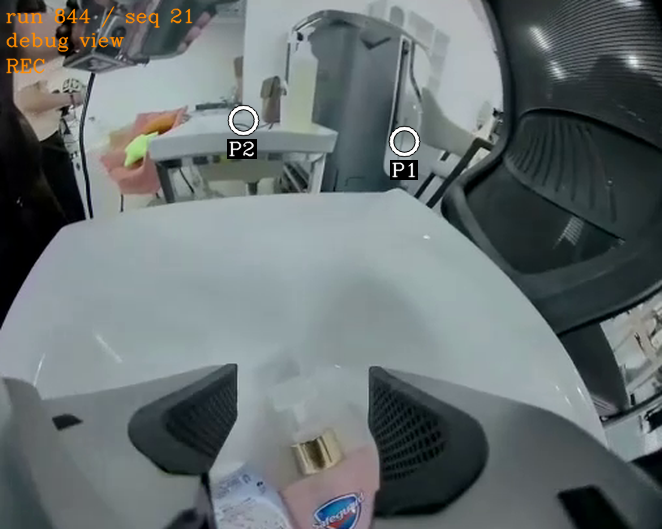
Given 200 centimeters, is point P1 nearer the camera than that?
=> yes
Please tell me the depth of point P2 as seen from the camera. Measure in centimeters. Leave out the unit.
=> 76.4
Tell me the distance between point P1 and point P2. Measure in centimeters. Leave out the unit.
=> 86.0
